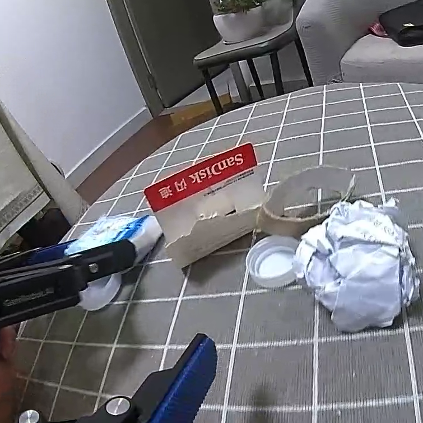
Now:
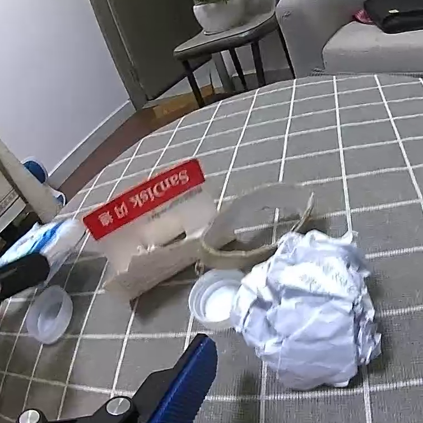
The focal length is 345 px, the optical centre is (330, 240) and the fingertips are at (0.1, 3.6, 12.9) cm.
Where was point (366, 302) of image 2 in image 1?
[408, 252]
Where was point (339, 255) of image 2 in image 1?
[386, 214]
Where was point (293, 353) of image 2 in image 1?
[350, 290]
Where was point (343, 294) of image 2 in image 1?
[391, 241]
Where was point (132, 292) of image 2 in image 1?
[187, 258]
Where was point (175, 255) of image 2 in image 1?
[233, 224]
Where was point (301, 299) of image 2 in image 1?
[356, 247]
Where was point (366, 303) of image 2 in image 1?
[408, 252]
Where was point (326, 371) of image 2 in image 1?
[376, 309]
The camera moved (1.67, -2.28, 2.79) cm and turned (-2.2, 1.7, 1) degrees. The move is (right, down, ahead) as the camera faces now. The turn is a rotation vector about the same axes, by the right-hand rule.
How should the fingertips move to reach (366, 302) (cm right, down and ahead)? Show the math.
Same point in image 1: (408, 252)
Lens distortion: small
Without the rotation = (408, 252) rotated by (2.2, -1.7, -1) degrees = (397, 237)
Shift in y = 237 - 302 = -65 px
Pixels from centre = 237 - 240 = -3 px
Depth = (focal length * move down - pixels from centre * move ahead) / shift = (345 * (-2.28) - (-3) * 2.79) / (-65) = (-786.6 - (-8.37)) / (-65) = -778.23 / (-65) = 12.0 cm
Right of the camera = (x - centre x) * depth / focal length = (366 - 330) * 12.0 / 345 = 1.3 cm
Down from the camera = (y - centre y) * depth / focal length = (302 - 240) * 12.0 / 345 = 2.2 cm
From the fingertips = (right, down, depth) - fingertips = (1.3, 2.2, 12.0) - (0.1, 3.6, 12.9) = (1.2, -1.4, -0.9) cm
Between the fingers? maybe
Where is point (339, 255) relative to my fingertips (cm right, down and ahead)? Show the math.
Same point in image 1: (386, 214)
Lens distortion: small
Without the rotation = (386, 214) rotated by (2.2, -1.7, -1) degrees = (375, 200)
Shift in y = 200 - 255 = -55 px
Pixels from centre = 200 - 240 = -40 px
Depth = (focal length * move down - pixels from centre * move ahead) / shift = (345 * (-2.28) - (-40) * 2.79) / (-55) = (-786.6 - (-111.6)) / (-55) = -675 / (-55) = 12.3 cm
Right of the camera = (x - centre x) * depth / focal length = (339 - 330) * 12.3 / 345 = 0.3 cm
Down from the camera = (y - centre y) * depth / focal length = (255 - 240) * 12.3 / 345 = 0.5 cm
From the fingertips = (right, down, depth) - fingertips = (0.3, 0.5, 12.3) - (0.1, 3.6, 12.9) = (0.2, -3.1, -0.6) cm
Between the fingers? no
